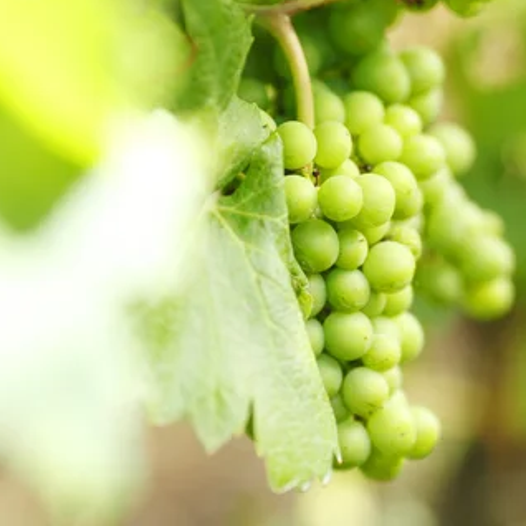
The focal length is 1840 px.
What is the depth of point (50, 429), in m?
0.302
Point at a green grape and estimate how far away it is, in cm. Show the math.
Pixel: (401, 187)
Edge pixels: (389, 161), (414, 214)
Span in the image = sqrt((414 - 389)**2 + (214 - 161)**2) = 59 px
Physical span ~ 1.5 cm
Depth = focal length * physical span / span in the image = 1840 * 1.5 / 59 = 46.8 cm
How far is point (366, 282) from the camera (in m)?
0.452
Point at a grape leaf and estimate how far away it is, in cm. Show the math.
Pixel: (243, 334)
Edge pixels: (234, 106), (273, 487)
Span in the image = sqrt((273 - 234)**2 + (487 - 106)**2) = 383 px
Physical span ~ 8.8 cm
Depth = focal length * physical span / span in the image = 1840 * 8.8 / 383 = 42.3 cm
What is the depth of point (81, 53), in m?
0.309
